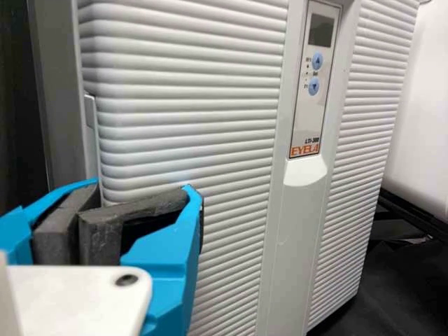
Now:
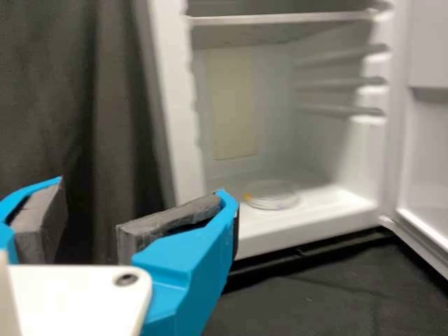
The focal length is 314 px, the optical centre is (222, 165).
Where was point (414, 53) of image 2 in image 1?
[389, 116]
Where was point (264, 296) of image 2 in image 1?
out of view
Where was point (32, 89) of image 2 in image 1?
out of view
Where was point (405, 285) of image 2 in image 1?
out of view
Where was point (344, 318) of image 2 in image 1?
out of view
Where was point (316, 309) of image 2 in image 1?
out of view
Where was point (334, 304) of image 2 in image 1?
out of view
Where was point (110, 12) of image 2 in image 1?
out of view
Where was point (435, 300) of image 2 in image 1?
out of view
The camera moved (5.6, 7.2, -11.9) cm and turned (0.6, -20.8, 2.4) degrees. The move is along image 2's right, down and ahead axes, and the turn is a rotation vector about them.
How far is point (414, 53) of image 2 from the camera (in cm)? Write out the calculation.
Same point in image 1: (389, 116)
Lens distortion: small
Corrected for the turn = (389, 116) rotated by (-0.6, 20.8, -2.4) degrees = (577, 91)
Disparity in x = 577 - 414 = 163 px
Pixels from centre = 577 - 222 = 355 px
Depth = (focal length · move right - pixels from centre · move ahead) / disparity = (314 · 5.6 - 355 · (-11.9)) / 163 = (1758.4 - (-4224.5)) / 163 = 5982.9 / 163 = 36.7 cm
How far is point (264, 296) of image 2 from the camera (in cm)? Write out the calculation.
Same point in image 1: out of view, so can't triangulate
Depth ≈ 40.4 cm
